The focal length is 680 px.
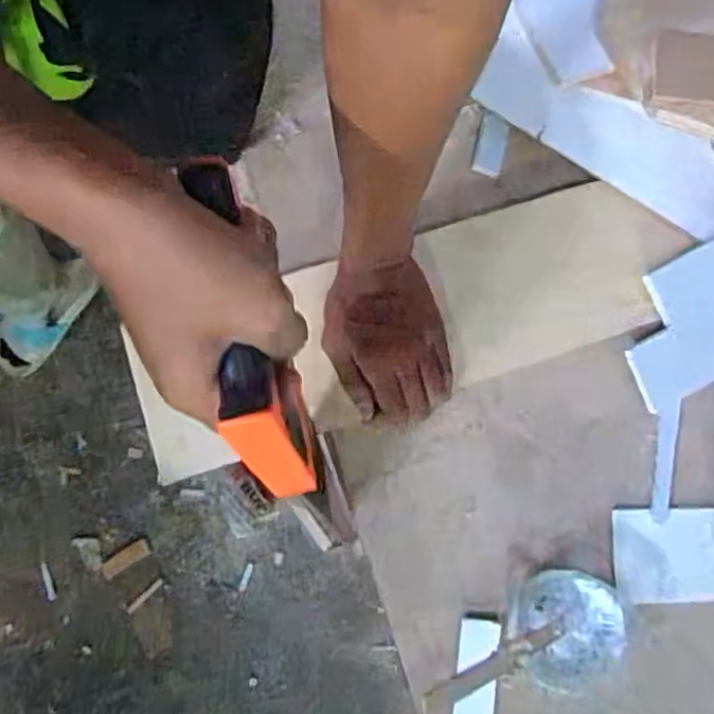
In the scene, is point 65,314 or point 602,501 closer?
point 602,501

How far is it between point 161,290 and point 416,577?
1.168 feet

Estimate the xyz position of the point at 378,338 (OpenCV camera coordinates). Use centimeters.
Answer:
(1.6, -1.4, 49.2)

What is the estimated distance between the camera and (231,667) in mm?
1220

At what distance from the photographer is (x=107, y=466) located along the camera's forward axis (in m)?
1.275

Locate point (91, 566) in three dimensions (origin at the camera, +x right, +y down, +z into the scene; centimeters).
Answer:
(-47.0, 36.8, 123.9)

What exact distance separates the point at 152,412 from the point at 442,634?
0.893ft

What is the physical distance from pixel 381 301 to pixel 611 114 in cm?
26.8

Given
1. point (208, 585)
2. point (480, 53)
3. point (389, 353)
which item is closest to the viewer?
point (480, 53)

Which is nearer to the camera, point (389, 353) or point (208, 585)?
point (389, 353)

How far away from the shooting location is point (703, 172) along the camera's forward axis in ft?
1.837

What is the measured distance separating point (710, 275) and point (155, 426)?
457 mm

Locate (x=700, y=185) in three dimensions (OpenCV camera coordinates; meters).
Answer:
(0.291, -0.145, 0.559)

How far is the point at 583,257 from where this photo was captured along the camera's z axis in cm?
55.8

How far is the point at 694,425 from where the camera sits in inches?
21.27

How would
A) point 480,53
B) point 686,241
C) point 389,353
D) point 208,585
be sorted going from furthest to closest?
point 208,585 → point 686,241 → point 389,353 → point 480,53

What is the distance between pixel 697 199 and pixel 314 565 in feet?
3.107

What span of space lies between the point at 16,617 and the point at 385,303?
3.462 ft

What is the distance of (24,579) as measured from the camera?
48.07 inches

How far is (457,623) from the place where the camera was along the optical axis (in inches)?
20.45

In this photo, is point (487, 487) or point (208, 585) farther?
point (208, 585)

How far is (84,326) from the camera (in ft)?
4.226

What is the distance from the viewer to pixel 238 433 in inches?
10.76
